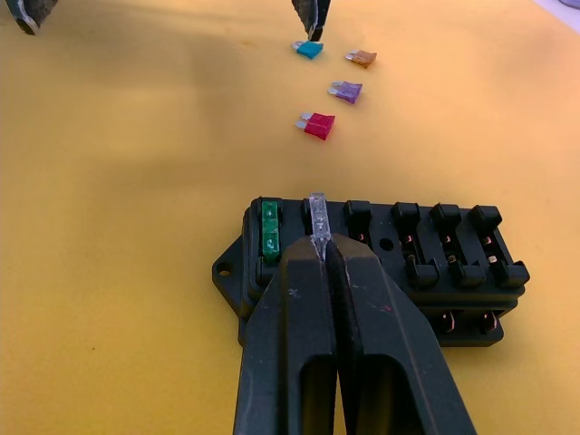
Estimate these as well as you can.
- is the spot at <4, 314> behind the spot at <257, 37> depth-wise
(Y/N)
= N.
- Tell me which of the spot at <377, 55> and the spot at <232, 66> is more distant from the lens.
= spot at <377, 55>
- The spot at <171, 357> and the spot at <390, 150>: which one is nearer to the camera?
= spot at <171, 357>
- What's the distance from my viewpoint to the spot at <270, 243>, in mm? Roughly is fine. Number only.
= 112
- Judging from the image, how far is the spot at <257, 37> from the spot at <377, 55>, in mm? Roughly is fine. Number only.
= 90
